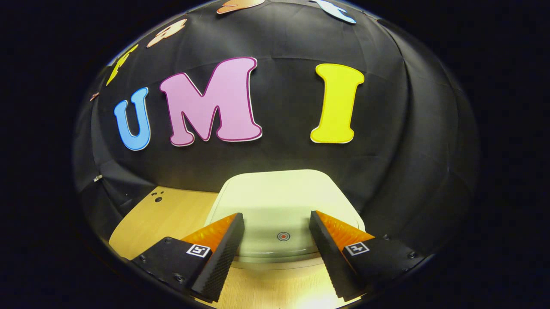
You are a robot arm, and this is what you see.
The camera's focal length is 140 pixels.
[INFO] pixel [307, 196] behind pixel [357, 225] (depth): 77 millimeters.
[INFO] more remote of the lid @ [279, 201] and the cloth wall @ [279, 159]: The cloth wall.
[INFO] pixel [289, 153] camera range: 469 millimeters.
